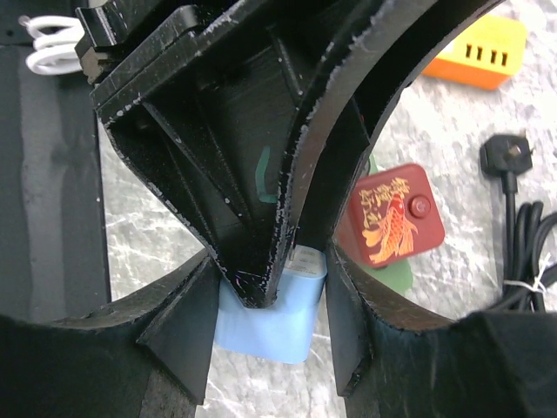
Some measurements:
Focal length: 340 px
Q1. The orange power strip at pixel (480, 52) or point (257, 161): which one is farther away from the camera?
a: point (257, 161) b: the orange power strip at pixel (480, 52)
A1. b

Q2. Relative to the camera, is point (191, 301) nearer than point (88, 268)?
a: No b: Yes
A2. b

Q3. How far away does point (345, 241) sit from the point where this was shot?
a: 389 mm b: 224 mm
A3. b

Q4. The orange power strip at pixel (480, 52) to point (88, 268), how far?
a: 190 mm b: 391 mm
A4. b

